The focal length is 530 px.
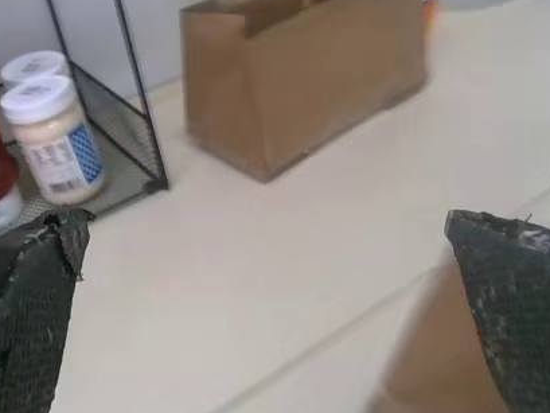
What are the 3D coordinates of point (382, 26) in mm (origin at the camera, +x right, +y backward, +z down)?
(89, -448, -150)

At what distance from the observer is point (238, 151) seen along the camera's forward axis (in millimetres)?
441

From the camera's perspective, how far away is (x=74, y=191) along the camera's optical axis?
423 millimetres

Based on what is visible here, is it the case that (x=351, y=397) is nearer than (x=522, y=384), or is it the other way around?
(x=522, y=384)

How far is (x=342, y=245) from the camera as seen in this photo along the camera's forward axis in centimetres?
37.2

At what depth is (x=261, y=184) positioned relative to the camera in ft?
1.43

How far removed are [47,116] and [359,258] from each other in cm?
24.9

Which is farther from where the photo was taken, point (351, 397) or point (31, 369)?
point (351, 397)

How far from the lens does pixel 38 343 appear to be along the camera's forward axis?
0.248ft

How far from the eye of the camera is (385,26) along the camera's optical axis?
0.45m

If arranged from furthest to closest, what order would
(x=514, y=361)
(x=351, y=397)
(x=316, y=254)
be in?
1. (x=316, y=254)
2. (x=351, y=397)
3. (x=514, y=361)

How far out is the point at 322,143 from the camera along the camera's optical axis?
1.525ft

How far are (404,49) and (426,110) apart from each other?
0.06m

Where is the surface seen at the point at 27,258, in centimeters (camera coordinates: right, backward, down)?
(-3.5, -7.3, 0.8)

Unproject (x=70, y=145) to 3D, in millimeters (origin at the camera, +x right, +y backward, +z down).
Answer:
(-159, -405, -47)

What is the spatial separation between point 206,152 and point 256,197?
0.09m

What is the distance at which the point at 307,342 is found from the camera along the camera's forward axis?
0.31m

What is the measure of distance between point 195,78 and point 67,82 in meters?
0.10

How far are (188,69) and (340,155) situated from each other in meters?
0.14

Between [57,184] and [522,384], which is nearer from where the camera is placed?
[522,384]

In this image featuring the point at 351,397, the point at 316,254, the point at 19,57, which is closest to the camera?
the point at 351,397

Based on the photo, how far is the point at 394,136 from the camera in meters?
0.47

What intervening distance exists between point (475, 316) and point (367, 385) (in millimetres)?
203
